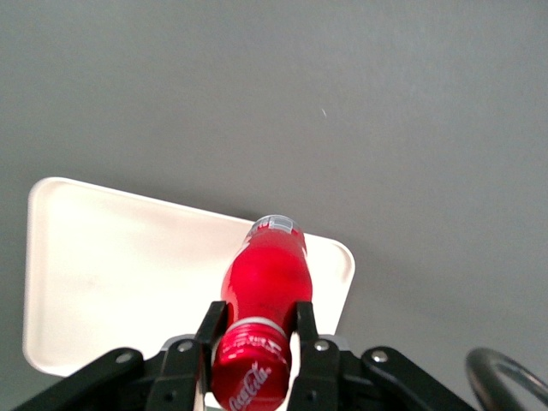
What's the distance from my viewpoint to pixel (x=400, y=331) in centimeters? 41.7 centimetres
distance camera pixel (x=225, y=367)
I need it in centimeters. 11.0 centimetres
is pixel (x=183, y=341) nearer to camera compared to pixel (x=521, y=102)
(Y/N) Y
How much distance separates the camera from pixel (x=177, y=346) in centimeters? 10.9 centimetres
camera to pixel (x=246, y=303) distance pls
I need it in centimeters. 13.6 centimetres
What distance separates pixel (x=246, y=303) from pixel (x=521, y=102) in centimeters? 37.7 centimetres
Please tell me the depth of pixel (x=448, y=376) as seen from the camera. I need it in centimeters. 43.4 centimetres
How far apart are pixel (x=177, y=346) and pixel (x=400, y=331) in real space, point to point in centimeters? 37.8 centimetres
